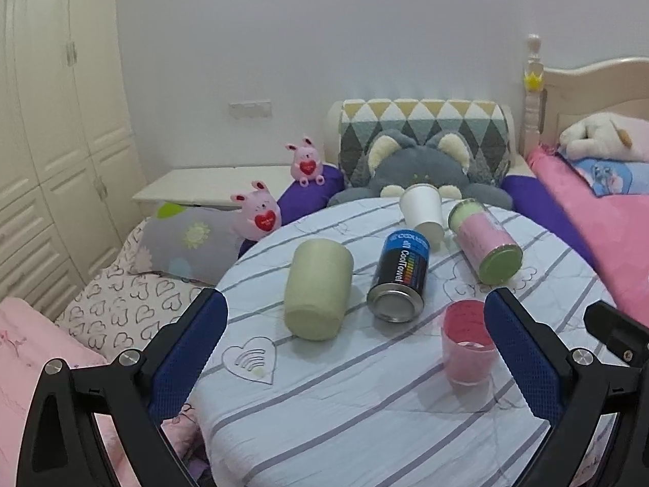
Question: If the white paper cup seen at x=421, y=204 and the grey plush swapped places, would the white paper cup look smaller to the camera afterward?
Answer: yes

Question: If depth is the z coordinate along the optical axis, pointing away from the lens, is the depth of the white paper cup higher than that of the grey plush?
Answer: no

